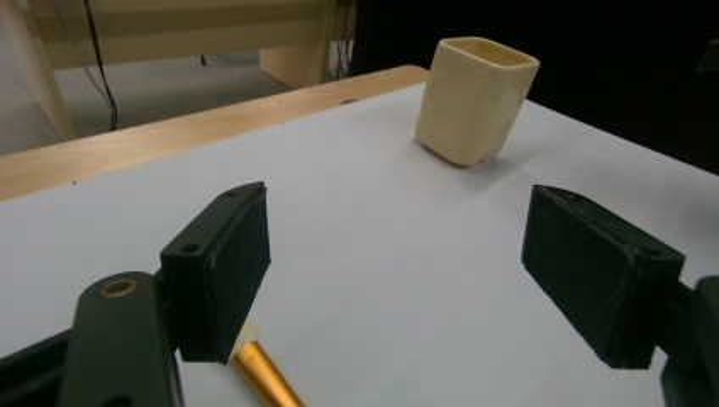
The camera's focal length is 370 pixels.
Is the cup's width under 8 inches? True or false? true
checking depth order, the cup or the makeup brush nearer the camera? That's the makeup brush.
